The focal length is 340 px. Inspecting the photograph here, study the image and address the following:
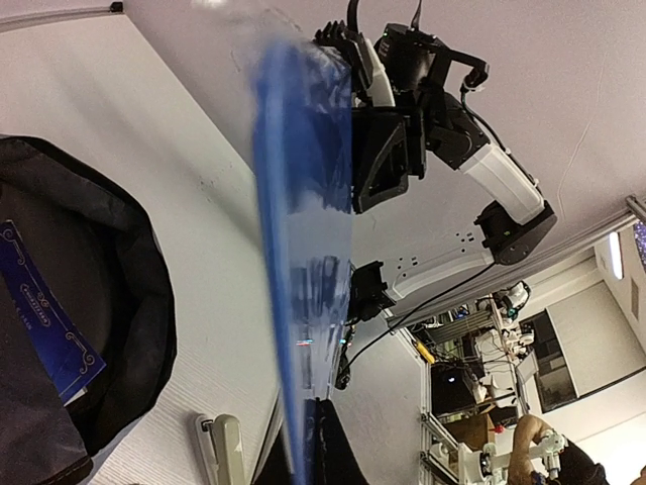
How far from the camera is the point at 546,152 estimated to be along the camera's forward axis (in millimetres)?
585

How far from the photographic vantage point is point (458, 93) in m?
0.563

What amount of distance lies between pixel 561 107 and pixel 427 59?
1.514 feet

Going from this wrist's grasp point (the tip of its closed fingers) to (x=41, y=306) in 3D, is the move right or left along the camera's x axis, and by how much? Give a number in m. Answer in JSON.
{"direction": "left", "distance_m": 0.215}

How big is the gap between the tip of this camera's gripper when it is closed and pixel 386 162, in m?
0.210

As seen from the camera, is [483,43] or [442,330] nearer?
[483,43]

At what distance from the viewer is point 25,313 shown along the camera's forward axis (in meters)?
0.194

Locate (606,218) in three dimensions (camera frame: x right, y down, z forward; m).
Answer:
(0.706, -0.042, 0.625)

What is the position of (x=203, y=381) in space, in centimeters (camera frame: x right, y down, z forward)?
(-14.2, 18.6, 39.8)

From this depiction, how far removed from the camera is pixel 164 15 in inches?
22.61

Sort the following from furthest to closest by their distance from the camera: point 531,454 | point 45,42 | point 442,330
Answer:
point 442,330
point 531,454
point 45,42

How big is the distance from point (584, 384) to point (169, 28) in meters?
5.668

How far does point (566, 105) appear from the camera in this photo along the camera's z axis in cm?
52.2

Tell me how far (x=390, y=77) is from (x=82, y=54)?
1.645 feet

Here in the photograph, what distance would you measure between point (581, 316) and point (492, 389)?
272.4cm

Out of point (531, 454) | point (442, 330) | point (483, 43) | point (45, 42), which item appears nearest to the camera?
point (45, 42)

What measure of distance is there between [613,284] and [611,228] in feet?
18.615

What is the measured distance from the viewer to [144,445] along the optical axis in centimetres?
29.2

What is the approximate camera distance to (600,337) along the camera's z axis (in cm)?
385.2

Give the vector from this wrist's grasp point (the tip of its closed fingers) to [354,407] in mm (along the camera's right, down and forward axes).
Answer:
(80, 291, 534)

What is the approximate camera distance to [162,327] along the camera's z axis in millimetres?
301

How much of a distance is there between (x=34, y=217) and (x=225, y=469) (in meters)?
0.342

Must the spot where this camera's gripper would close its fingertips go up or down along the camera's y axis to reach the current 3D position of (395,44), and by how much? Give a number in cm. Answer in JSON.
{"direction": "up", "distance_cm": 23.1}

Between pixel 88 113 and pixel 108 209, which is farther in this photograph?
pixel 88 113

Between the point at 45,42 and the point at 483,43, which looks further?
the point at 483,43

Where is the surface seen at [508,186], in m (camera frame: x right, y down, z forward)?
(0.254, -0.065, 0.399)

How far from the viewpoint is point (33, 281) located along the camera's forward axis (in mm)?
209
